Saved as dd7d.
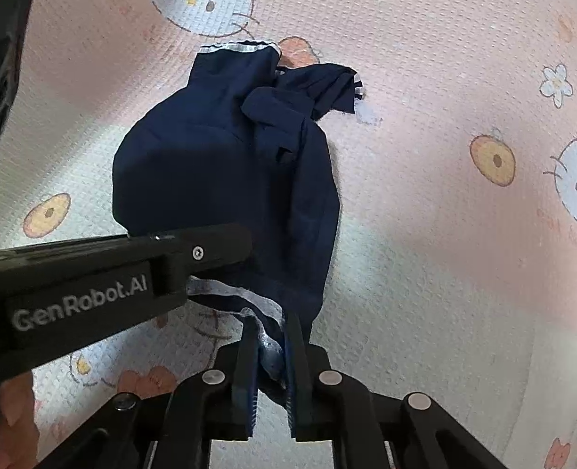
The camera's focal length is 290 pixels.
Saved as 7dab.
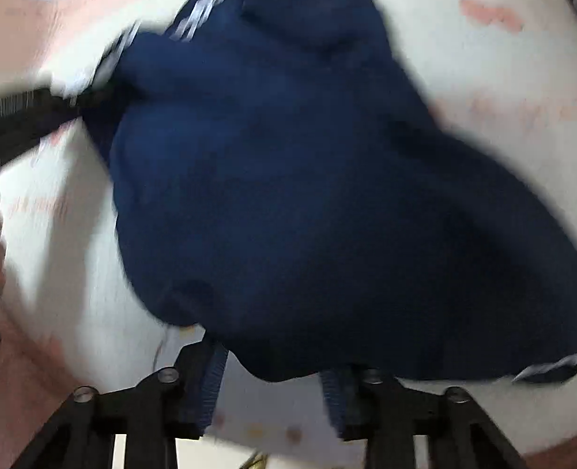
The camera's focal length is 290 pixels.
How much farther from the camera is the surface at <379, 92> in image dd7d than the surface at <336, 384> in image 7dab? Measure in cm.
21.3cm
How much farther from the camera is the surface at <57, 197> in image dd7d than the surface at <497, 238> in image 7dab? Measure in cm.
11.5cm
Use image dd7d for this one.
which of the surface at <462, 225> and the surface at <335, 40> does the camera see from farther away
the surface at <335, 40>
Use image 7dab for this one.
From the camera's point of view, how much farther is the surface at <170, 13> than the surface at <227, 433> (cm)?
around 8.1cm
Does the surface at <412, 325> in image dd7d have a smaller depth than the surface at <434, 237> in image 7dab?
no
